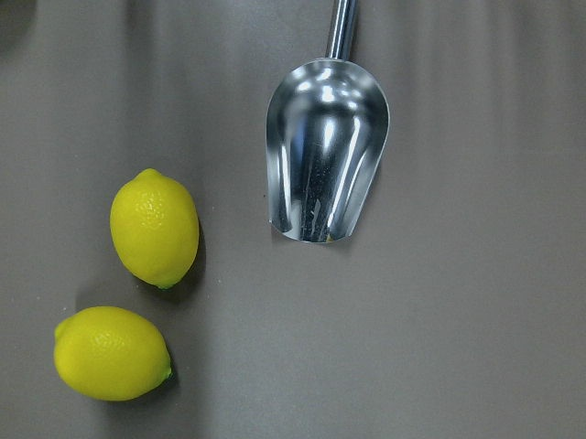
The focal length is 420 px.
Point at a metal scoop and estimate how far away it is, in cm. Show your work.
Location: (328, 109)
Edge pixels: (327, 48), (327, 241)
Size in the image = 241 - 48 = 193 px
Physical size ≈ 15.8 cm
Depth = focal length × physical size / size in the image = 420 × 15.8 / 193 = 34.4 cm
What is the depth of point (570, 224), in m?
0.38
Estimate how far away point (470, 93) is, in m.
0.38
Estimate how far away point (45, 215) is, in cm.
36.9
